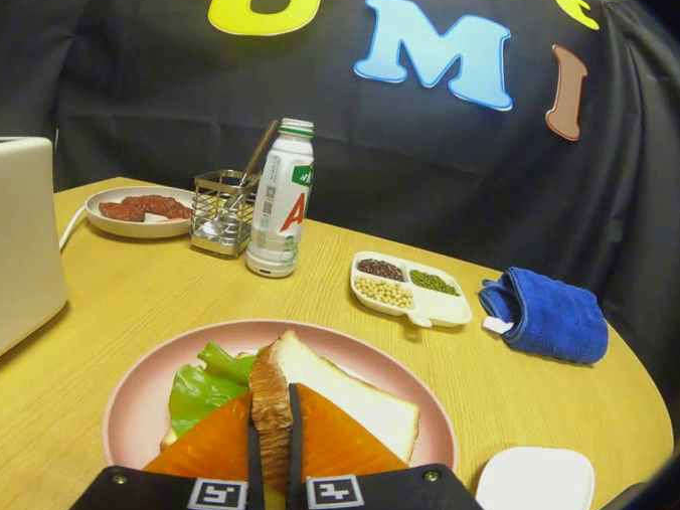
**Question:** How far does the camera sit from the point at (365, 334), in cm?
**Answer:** 30.9 cm.

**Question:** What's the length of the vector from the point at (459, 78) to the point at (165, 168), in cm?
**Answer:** 75.3 cm.

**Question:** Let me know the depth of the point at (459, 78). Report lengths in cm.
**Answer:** 61.6 cm.

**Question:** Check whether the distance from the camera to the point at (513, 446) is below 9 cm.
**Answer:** No.

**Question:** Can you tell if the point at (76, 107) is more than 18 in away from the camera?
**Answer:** Yes.

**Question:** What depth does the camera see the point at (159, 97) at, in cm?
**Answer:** 65.0 cm.

